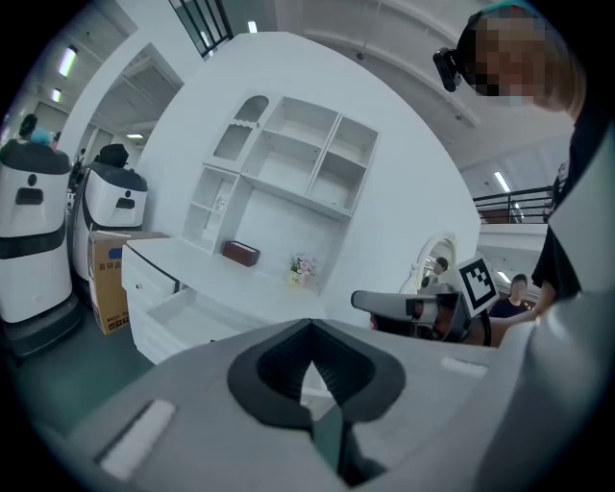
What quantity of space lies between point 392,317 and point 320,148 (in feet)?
2.932

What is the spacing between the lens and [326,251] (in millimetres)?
1011

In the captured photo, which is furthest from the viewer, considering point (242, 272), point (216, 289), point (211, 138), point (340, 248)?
point (211, 138)

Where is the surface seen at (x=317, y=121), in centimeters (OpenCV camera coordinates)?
(6.7, -92.3, 87.0)

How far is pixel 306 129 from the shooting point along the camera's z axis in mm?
949

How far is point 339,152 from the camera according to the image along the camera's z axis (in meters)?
0.969

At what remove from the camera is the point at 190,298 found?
18.62 inches

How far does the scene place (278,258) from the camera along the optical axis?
1003 mm

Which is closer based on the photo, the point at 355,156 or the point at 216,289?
the point at 216,289

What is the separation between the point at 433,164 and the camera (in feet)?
3.329

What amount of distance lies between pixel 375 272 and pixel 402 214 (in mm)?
511

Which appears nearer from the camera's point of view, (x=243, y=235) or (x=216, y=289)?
(x=216, y=289)

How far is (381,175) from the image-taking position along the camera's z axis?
992 millimetres

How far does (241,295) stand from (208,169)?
2.690 feet

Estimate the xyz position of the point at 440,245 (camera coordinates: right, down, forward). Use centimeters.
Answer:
(122.7, -1.2, 107.3)

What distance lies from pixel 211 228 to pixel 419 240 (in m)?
1.679

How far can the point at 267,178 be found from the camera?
968mm

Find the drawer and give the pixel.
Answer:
(177,306)
